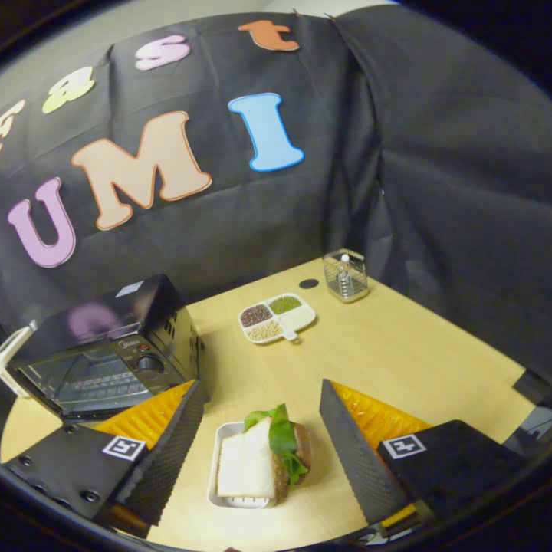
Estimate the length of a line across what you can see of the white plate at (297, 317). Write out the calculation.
Physical size ≈ 15.7 cm
Edges: (243, 333), (310, 307)
Apparent size = √((310 − 243)² + (333 − 307)²) = 72 px
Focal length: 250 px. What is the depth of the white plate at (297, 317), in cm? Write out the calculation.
Depth = focal length × physical size / apparent size = 250 × 15.7 / 72 = 54.5 cm
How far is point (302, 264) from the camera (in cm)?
80.8
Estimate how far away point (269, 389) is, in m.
0.364
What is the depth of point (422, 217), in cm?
71.3
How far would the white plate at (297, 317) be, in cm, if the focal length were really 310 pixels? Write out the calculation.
Depth = focal length × physical size / apparent size = 310 × 15.7 / 72 = 67.6 cm
